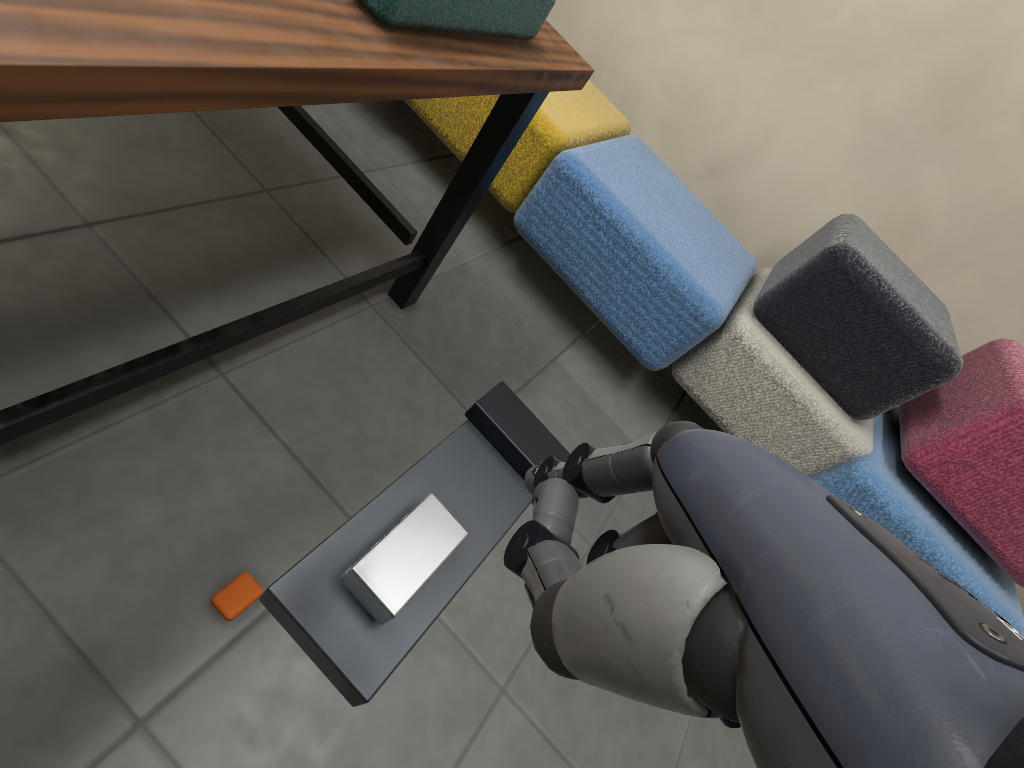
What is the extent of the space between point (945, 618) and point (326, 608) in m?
0.279

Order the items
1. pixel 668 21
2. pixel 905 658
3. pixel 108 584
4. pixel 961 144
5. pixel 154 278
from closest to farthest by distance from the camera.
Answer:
1. pixel 905 658
2. pixel 108 584
3. pixel 154 278
4. pixel 961 144
5. pixel 668 21

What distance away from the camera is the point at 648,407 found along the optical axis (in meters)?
2.126

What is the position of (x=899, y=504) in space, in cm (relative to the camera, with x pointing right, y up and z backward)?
(122.9, -38.2, -164.8)

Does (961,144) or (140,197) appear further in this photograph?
(961,144)

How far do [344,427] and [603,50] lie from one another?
2148 millimetres

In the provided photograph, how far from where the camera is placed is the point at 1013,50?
5.768 feet

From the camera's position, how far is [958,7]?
5.840ft

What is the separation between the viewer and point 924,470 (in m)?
1.619

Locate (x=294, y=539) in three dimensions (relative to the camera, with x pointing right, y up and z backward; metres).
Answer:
(-0.478, -0.342, -1.142)

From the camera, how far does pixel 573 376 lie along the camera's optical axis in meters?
1.971

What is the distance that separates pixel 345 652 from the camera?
27.5 centimetres

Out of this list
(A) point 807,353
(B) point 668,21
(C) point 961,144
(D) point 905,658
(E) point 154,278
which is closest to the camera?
(D) point 905,658

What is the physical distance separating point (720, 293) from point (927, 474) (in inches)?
33.26

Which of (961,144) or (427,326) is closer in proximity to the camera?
(427,326)

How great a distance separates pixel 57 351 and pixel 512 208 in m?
1.414

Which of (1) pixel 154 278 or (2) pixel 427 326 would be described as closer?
(1) pixel 154 278

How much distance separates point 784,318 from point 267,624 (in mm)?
1698

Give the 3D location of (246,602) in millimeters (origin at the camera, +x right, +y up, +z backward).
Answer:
(-515, -424, -1008)

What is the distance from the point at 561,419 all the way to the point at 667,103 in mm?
1602

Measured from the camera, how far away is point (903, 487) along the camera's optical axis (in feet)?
5.583

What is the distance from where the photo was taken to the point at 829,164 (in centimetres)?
215.7

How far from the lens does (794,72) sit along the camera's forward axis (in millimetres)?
2085
